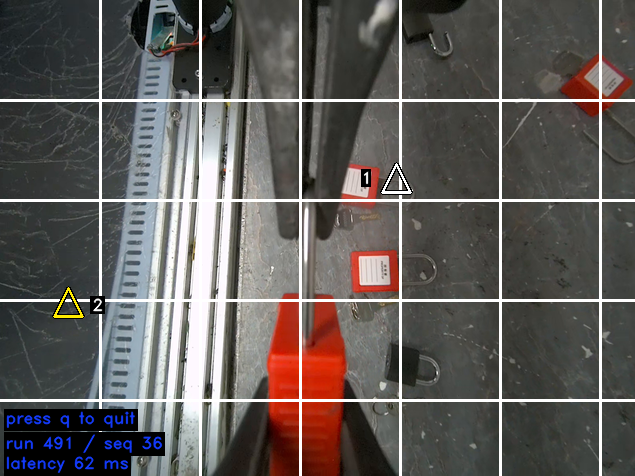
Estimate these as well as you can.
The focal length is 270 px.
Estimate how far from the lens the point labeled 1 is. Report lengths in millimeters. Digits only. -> 304
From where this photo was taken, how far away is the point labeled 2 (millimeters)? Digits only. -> 283
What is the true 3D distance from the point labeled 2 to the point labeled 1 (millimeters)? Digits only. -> 386
